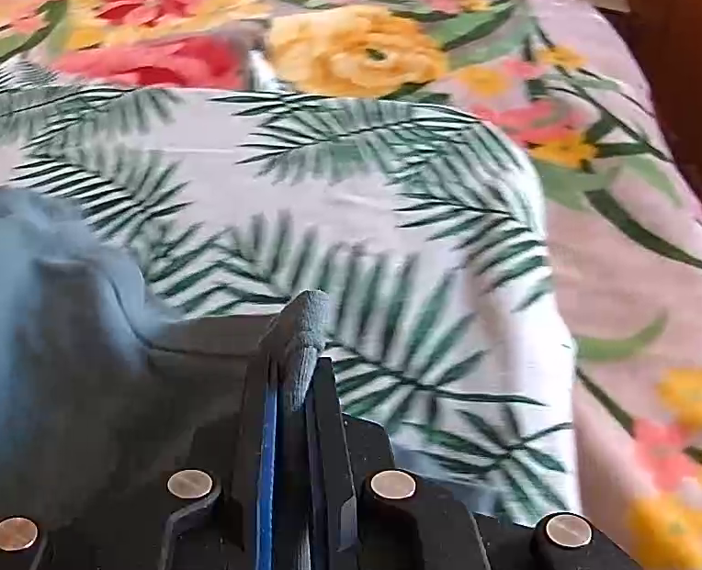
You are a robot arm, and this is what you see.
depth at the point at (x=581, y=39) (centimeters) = 96.7
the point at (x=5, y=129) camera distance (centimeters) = 26.6
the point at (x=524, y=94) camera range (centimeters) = 81.2
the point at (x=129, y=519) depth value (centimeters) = 7.3
